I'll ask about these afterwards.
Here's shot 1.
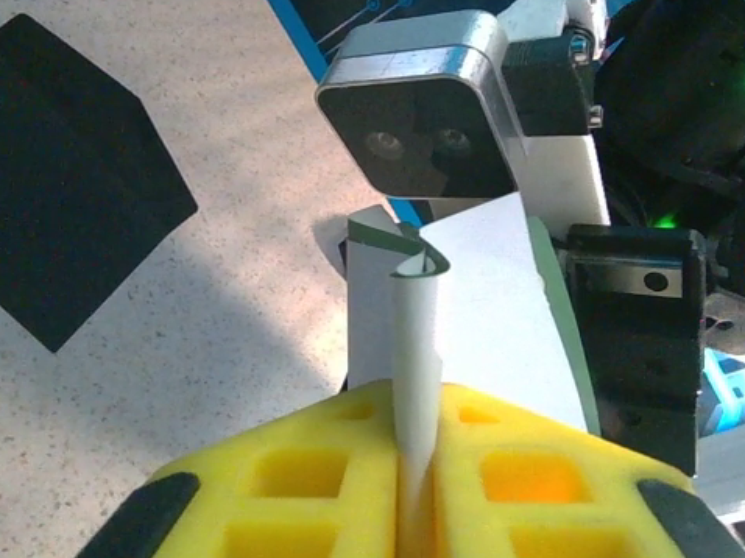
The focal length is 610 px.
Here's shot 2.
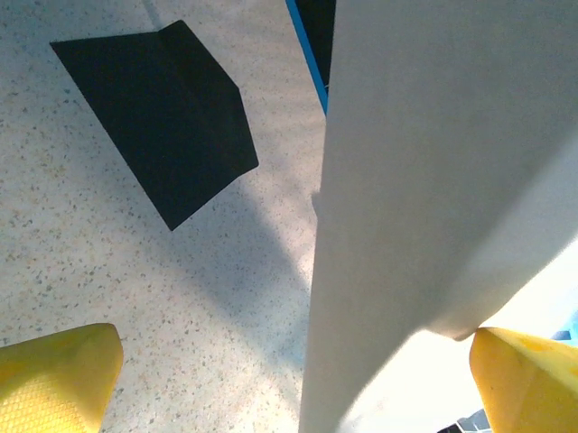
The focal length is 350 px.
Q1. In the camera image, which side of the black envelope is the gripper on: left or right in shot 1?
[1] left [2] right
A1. [2] right

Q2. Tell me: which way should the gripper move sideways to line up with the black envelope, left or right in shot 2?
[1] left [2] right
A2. [1] left

